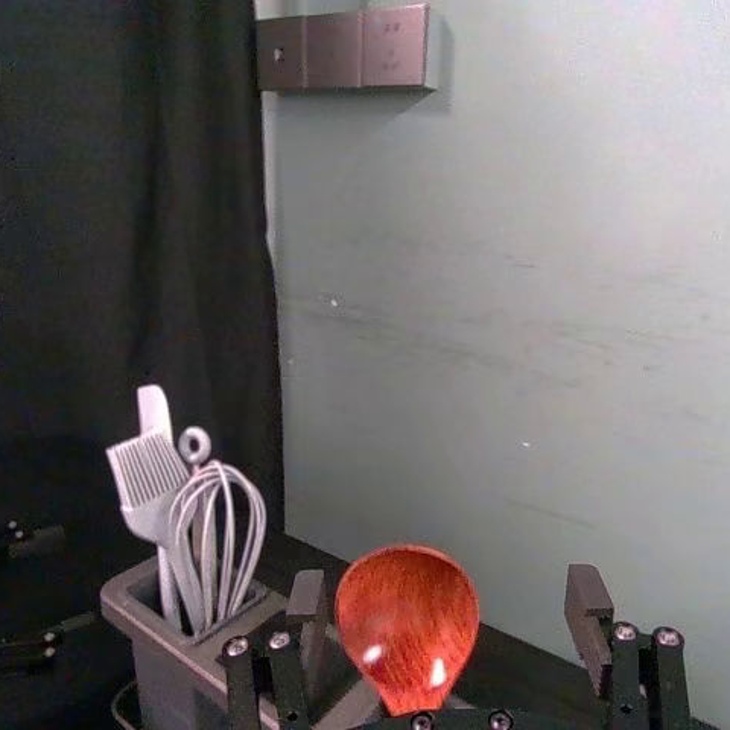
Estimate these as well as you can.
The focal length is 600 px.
open gripper how much for the brown wooden spoon? A rough figure will do. Answer in a sentence. -> In reality, the brown wooden spoon is 6 cm wide.
